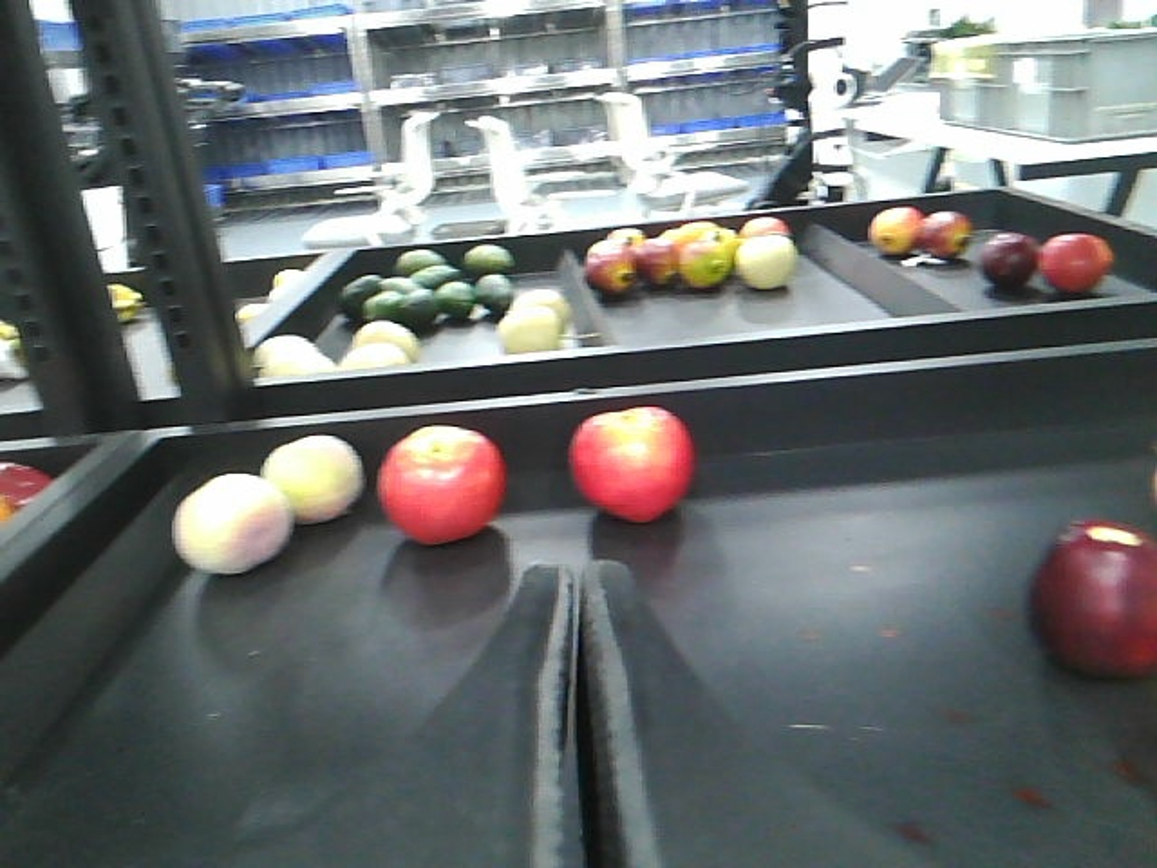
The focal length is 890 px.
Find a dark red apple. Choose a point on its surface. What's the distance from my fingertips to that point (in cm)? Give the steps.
Where the fingertips would meet: at (574, 630), depth ≈ 12.0 cm
Dark red apple: at (1009, 252), depth ≈ 119.7 cm
Ahead = object depth − fingertip depth = 119.7 − 12.0 = 107.7 cm
Right of the fingertips ≈ 58.1 cm
Down from the fingertips ≈ -23.7 cm
Straight-line distance = √(ahead² + right² + down²) = √(107.7² + 58.1² + (-23.7)²) = 124.6 cm
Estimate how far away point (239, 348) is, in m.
0.897
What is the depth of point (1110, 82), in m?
1.947
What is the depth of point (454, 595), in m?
0.661
